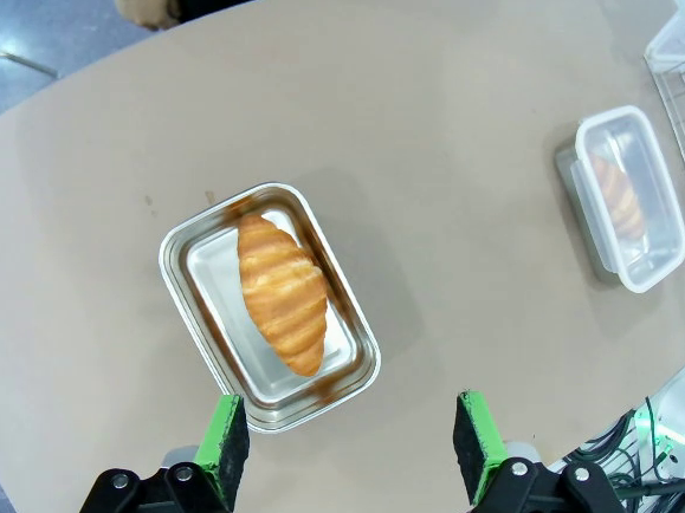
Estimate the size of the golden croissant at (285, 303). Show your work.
True span ≈ 12.1 cm
Endpoints: (279, 228), (291, 371)
Apparent span = sqrt((291 - 279)^2 + (371 - 228)^2) = 144 px
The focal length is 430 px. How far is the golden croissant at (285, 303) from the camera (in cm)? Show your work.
Depth = focal length * true span / apparent span = 430 * 12.1 / 144 = 36.1 cm
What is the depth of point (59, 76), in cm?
109.9
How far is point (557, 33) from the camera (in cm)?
41.0
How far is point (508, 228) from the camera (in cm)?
40.8
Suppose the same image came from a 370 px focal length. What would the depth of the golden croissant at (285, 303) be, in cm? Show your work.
Depth = focal length * true span / apparent span = 370 * 12.1 / 144 = 31.1 cm
